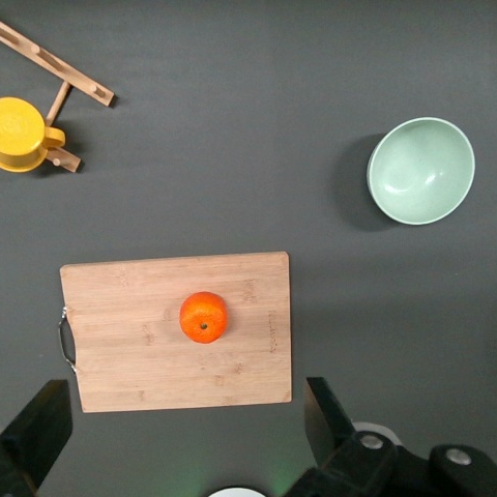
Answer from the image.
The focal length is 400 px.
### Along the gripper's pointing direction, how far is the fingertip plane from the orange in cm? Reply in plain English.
About 36.8cm, forward only.

